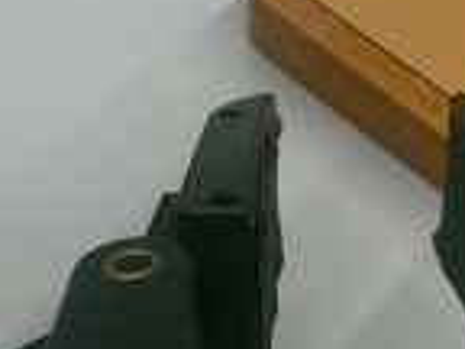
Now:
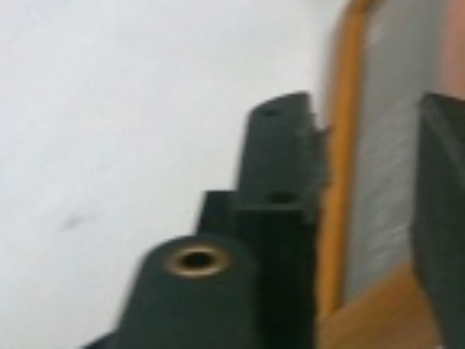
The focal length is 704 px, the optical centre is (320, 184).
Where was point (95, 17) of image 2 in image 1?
out of view
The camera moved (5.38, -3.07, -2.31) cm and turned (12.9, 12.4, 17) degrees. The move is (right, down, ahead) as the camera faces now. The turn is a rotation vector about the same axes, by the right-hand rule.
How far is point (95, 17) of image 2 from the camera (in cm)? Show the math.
Match in image 1: out of view, so can't triangulate
Depth: about 30.1 cm
